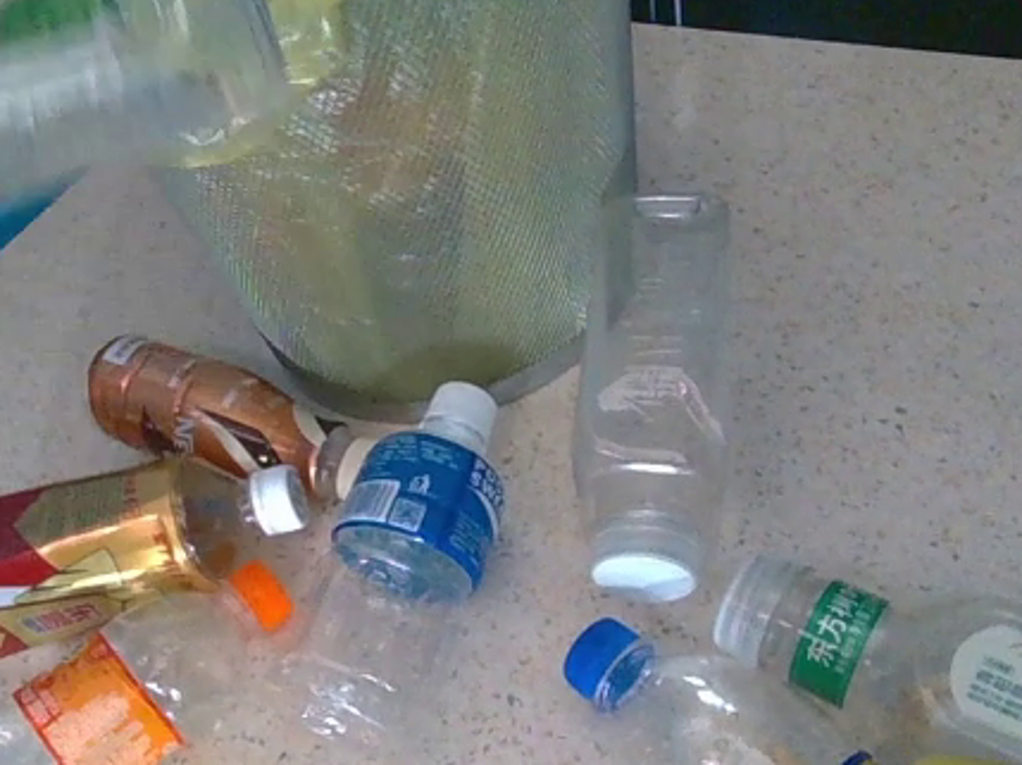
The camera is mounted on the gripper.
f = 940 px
Turn the photo upside down with a half-turn. Is the brown-labelled bottle at pixel (163, 401) then to the left or right of the white-labelled bottle at pixel (649, 437)? right
Is the brown-labelled bottle at pixel (163, 401)'s pixel column index in the image lower than the white-labelled bottle at pixel (649, 437)'s? yes
Laying a cloth over one half of the frame, left or right, which half leaves the blue-labelled bottle at pixel (703, 730) covered? right
